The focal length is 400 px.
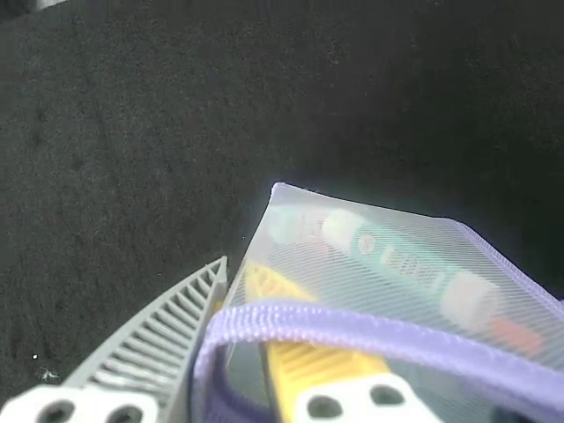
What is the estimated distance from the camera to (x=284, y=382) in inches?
3.27

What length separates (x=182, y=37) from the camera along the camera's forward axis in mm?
302

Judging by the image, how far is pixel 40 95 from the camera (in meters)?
0.314

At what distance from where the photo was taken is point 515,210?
0.259 metres

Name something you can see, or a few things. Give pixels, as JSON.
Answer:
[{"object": "pouch", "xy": [387, 264]}]

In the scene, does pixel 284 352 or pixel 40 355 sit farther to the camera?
pixel 40 355

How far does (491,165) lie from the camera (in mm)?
263

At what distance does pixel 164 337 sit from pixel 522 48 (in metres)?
0.290

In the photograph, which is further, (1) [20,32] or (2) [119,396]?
(1) [20,32]

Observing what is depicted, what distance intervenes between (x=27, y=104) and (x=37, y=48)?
1.81 inches

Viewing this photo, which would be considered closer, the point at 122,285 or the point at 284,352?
the point at 284,352

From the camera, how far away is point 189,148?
0.968 ft

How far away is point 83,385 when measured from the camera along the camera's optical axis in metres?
0.076

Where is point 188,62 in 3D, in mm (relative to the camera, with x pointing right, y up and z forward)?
(-63, 107, 300)

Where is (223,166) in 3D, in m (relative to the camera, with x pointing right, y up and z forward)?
(-0.035, 0.029, 0.290)

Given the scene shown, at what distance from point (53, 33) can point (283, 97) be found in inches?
7.56

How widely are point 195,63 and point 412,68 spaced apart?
0.156 meters

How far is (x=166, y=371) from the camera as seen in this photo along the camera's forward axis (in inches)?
3.27
